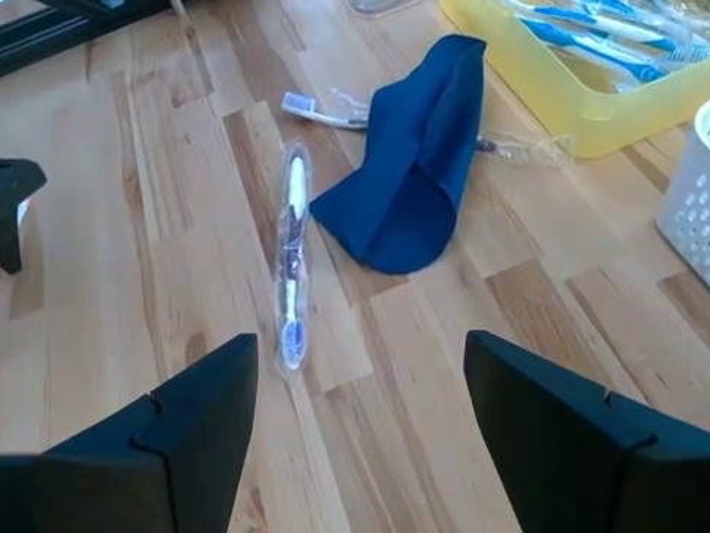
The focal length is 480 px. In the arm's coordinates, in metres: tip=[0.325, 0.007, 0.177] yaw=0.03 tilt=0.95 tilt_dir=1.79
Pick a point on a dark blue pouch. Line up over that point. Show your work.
Dark blue pouch: at (417, 148)
Spot straight below the gripper: (431, 476)
Error right in the picture ≈ 0.017 m (measured parallel to the ground, though from here the point appears left of the landing spot)
Error up in the picture ≈ 0.215 m
Picture right, in the arm's axes = (cos(yaw), sin(yaw)) = (cos(0.03), sin(0.03)) = (1.000, 0.030)
Picture up, in the arm's axes = (-sin(yaw), cos(yaw)) = (-0.030, 1.000)
Move = error right · picture right + error up · picture up = 0.017 · (1.000, 0.030) + 0.215 · (-0.030, 1.000) = (0.011, 0.216) m
Goal = tip + move = (0.325, 0.007) + (0.011, 0.216) = (0.336, 0.223) m
Distance to move = √(0.011² + 0.216²) = 0.216 m
Already lined up (within 0.02 m)? 0.216 ≥ 0.02, so no
